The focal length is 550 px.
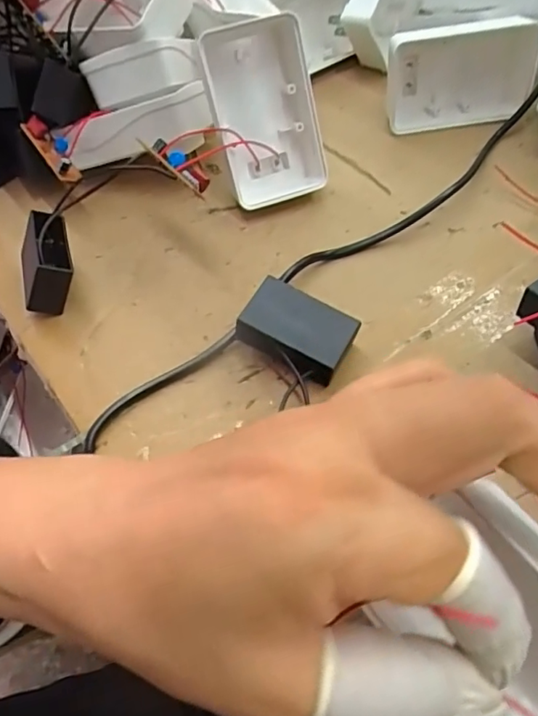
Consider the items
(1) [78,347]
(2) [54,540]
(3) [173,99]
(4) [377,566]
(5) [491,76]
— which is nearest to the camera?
(4) [377,566]

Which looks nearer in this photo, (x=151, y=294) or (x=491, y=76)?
(x=151, y=294)

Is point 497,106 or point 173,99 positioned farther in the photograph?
point 497,106

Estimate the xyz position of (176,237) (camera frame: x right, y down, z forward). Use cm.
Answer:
(-5.3, -6.9, 32.0)

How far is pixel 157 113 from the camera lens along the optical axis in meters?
0.319

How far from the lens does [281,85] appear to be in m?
0.315

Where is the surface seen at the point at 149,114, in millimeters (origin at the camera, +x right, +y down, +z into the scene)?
(-69, -139, 319)

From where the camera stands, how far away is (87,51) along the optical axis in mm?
319

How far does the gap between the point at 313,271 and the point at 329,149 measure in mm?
116

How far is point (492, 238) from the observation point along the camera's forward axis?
299mm

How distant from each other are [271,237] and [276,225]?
0.013 meters

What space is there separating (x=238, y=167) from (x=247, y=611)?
27.5 centimetres

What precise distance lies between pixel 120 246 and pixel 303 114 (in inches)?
5.12

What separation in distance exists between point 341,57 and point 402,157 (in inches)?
5.66

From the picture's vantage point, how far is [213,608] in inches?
4.26

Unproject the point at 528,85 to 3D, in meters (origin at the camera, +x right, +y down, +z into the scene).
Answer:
(0.165, -0.173, 0.351)

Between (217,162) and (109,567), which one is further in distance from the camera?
(217,162)

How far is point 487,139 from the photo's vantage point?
0.348 metres

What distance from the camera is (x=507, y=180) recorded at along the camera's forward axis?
1.064 ft

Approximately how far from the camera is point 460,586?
0.362 ft

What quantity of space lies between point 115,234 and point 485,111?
257 mm

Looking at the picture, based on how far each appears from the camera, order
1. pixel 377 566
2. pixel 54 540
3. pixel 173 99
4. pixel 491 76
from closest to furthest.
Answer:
1. pixel 377 566
2. pixel 54 540
3. pixel 173 99
4. pixel 491 76

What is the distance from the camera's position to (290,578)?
10.3cm
